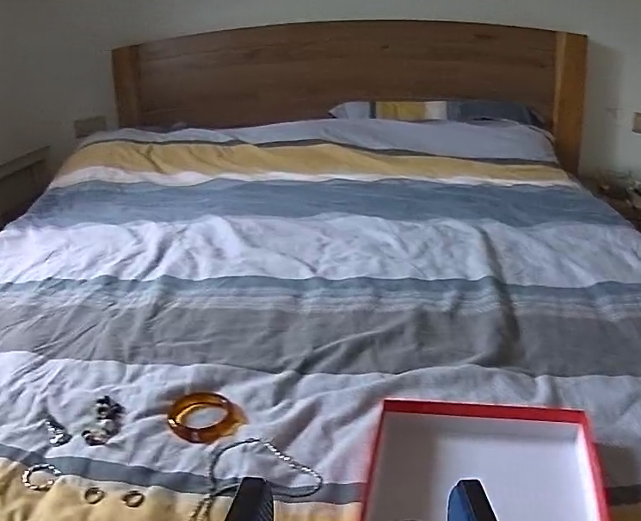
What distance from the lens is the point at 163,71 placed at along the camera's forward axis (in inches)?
80.43

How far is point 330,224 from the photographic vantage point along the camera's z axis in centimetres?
112.0

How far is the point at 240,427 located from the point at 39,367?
329 mm

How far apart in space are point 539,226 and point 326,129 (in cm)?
88.2

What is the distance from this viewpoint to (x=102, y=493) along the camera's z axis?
45.2 cm

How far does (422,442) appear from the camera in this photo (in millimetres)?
498

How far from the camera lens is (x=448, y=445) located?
1.609ft

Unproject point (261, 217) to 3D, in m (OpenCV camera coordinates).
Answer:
(-0.133, -0.098, 1.191)

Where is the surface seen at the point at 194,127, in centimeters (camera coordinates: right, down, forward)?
(-51.7, -55.7, 209.7)

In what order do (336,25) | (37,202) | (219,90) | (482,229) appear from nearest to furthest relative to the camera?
1. (482,229)
2. (37,202)
3. (336,25)
4. (219,90)

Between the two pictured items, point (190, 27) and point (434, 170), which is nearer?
point (434, 170)

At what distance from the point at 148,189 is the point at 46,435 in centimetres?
108.3

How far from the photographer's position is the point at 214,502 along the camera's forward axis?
0.44 metres

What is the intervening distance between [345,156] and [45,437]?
1261 mm

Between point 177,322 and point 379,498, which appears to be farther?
point 177,322

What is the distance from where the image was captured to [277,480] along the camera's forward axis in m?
0.47

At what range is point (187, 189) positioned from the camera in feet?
4.90

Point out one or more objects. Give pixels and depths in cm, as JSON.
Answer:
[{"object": "red box", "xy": [546, 480], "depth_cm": 43.5}]
